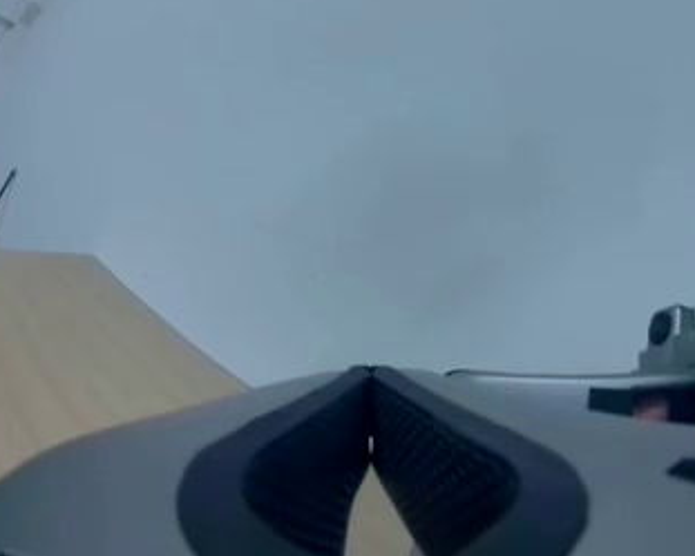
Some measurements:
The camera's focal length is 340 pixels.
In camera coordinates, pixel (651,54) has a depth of 0.348 meters.
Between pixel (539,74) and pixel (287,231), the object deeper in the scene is pixel (287,231).
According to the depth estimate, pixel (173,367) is 0.607 meters from the camera.
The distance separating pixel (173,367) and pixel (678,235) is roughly 0.868 meters.
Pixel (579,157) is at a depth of 0.418 meters.
